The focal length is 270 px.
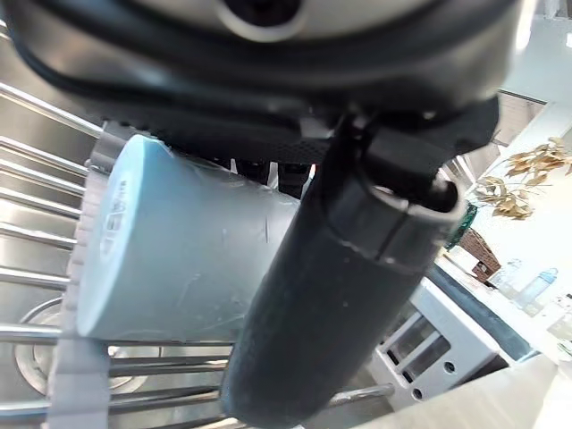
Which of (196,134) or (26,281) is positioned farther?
(26,281)

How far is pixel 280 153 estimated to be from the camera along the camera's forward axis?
8.1cm

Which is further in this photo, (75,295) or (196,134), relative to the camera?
(75,295)

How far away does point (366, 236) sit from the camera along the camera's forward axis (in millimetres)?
55

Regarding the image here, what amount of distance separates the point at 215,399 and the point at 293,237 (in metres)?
0.079

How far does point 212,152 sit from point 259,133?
0.030m

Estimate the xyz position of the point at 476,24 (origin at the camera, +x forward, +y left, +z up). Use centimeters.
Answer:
(4.0, -2.7, 3.0)

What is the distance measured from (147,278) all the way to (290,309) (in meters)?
0.038

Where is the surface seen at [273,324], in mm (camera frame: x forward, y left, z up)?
(67, 6, -25)

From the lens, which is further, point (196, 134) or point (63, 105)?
point (63, 105)

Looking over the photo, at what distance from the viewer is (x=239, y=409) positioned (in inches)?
3.13

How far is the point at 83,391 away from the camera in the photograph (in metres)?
0.080

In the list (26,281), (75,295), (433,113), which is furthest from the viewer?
(26,281)

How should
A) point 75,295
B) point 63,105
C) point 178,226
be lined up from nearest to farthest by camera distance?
point 178,226 < point 75,295 < point 63,105

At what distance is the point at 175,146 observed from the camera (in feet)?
0.263

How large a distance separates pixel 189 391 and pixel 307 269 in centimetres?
7.5

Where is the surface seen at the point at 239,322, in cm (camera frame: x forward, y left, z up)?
(8.4, 1.8, -3.0)

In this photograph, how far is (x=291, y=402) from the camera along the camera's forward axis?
0.075 meters

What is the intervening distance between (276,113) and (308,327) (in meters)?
0.048

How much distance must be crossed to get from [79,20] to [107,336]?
0.232 ft

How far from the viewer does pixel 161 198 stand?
7.1 cm

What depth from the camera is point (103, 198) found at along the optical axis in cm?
9.2

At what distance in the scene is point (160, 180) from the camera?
0.236 feet
